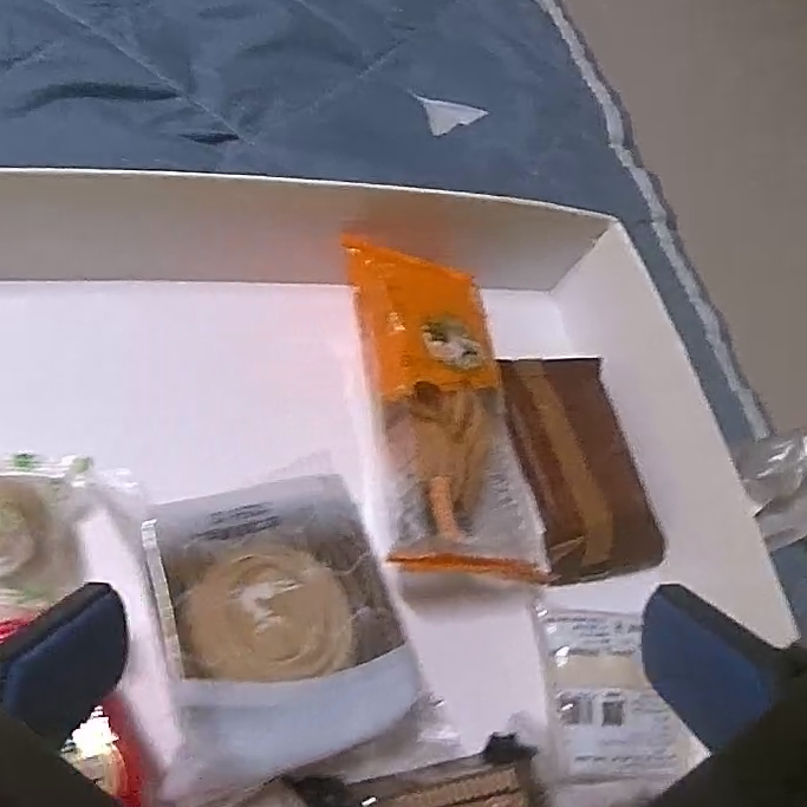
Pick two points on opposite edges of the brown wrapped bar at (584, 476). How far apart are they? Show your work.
Real span ≈ 9.1 cm
Opposite edges: (551, 358), (612, 576)
Apparent span = √((612 − 551)² + (576 − 358)²) = 226 px
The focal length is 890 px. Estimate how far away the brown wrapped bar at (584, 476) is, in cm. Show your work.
Distance from the camera = focal length × real span / apparent span = 890 × 9.1 / 226 = 35.8 cm
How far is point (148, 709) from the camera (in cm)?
23.4
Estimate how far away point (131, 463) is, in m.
0.275
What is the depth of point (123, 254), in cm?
30.0
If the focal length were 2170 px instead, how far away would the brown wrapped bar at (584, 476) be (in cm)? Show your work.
Distance from the camera = focal length × real span / apparent span = 2170 × 9.1 / 226 = 87.4 cm
